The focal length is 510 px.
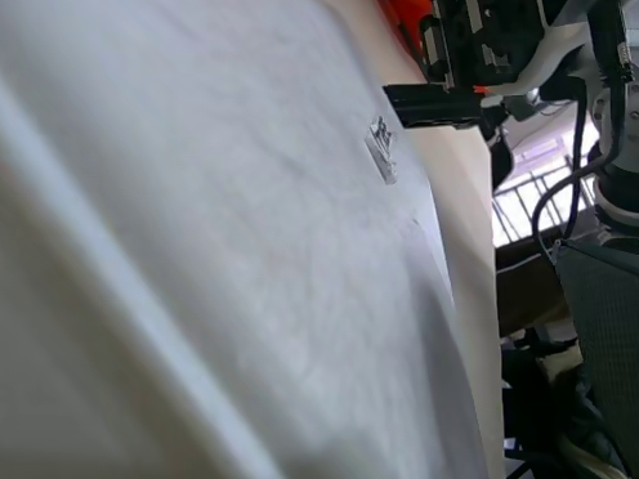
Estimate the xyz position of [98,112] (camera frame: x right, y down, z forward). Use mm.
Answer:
(-26, -15, 61)

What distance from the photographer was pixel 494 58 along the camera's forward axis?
0.712 feet

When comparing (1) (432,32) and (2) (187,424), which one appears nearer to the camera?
(2) (187,424)

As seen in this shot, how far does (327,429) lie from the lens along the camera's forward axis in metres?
0.068

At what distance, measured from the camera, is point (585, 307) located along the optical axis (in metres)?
0.088

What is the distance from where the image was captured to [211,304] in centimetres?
6.4

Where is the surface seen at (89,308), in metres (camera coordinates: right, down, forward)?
(-0.030, 0.009, 0.068)

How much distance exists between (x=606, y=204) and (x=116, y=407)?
33.8cm

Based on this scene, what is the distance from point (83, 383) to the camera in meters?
0.069

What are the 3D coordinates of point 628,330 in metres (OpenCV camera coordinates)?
(0.046, 0.014, 0.074)

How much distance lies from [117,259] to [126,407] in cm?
2.1

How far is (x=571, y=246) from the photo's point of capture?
0.093 meters

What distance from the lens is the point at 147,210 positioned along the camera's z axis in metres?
0.063

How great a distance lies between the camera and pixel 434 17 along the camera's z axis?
24.5 cm

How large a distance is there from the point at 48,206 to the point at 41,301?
0.013 meters

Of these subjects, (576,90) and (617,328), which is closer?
(617,328)

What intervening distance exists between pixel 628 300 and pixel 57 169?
0.083 metres

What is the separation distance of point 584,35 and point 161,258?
8.19 inches

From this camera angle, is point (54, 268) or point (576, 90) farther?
point (576, 90)

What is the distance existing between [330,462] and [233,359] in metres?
0.019

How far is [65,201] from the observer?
0.068 metres
